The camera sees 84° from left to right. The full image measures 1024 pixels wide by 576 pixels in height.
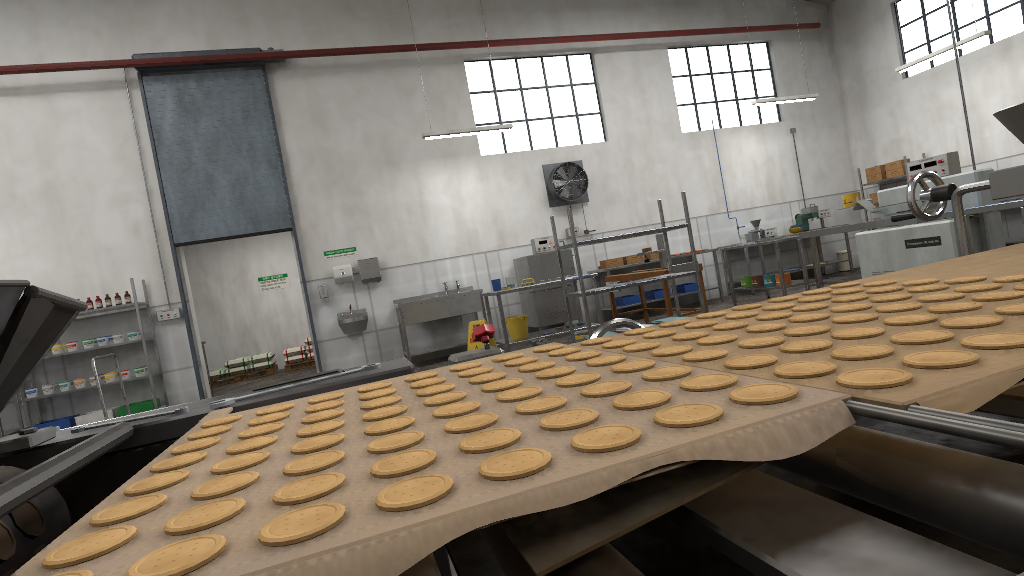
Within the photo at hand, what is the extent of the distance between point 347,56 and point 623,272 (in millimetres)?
5338

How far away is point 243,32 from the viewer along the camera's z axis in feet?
25.480

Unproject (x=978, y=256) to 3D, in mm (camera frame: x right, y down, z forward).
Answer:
(1011, -68, 1226)

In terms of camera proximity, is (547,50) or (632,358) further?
(547,50)

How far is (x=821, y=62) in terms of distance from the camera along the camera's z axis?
34.819ft

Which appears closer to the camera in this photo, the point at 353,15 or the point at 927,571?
the point at 927,571

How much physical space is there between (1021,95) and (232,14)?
11102 mm

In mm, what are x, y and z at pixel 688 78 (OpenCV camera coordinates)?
(3104, -3684, 9949)

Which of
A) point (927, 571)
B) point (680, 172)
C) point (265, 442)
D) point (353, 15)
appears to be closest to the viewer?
point (927, 571)

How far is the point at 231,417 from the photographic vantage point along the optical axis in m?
0.833

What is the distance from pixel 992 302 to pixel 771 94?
1120.0 centimetres

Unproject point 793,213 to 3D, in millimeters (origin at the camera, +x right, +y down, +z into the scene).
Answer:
(5134, -1359, 10317)

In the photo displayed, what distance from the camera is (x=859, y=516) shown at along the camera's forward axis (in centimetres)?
37.5

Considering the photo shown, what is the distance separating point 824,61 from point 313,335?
10.313 meters

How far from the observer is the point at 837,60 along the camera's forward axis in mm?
10670

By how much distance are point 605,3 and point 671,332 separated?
9.804 metres

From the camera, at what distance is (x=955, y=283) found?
2.945ft

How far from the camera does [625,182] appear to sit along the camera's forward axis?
30.738ft

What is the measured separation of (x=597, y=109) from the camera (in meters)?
9.427

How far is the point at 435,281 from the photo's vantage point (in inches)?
331.21

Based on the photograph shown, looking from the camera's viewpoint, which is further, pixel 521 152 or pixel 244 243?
pixel 244 243

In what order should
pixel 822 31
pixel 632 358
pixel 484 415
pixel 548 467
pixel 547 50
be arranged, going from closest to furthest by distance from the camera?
1. pixel 548 467
2. pixel 484 415
3. pixel 632 358
4. pixel 547 50
5. pixel 822 31

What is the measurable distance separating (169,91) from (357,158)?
248.8 centimetres
